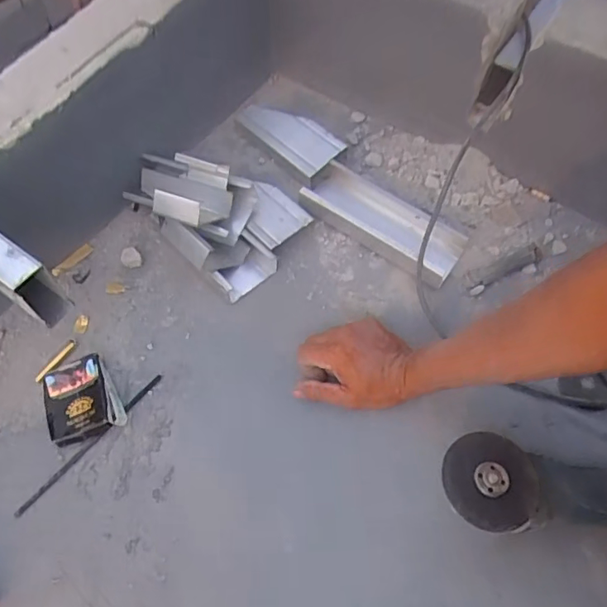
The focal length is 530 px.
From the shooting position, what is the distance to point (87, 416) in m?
0.572

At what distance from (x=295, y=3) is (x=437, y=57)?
31.4 centimetres

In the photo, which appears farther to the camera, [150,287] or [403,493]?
[150,287]

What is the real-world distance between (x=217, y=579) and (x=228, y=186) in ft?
1.468

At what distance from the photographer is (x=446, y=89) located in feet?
3.297

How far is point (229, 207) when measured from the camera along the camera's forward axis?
704 mm

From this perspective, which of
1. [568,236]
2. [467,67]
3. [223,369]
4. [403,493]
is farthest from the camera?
[467,67]

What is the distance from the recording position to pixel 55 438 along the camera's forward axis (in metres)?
0.571

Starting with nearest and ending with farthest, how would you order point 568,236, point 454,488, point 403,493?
1. point 454,488
2. point 403,493
3. point 568,236

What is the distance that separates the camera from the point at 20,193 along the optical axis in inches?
26.22

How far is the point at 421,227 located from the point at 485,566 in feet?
1.329

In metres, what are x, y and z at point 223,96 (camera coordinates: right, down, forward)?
(-0.142, -0.367, 0.939)

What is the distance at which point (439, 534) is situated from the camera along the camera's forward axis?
526 mm

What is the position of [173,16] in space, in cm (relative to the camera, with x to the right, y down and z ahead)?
(-16.4, -36.1, 66.5)

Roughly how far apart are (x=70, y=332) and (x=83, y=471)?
0.559 ft

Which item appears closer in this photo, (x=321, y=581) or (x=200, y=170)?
(x=321, y=581)

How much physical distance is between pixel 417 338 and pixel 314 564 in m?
0.281

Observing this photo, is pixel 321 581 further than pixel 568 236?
No

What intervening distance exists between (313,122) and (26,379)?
50.5 centimetres

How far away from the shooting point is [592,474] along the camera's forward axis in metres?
0.517

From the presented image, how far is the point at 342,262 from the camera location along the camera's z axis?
27.51 inches

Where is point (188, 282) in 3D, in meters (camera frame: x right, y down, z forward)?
(-0.149, -0.027, 0.683)

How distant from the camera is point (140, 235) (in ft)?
2.367
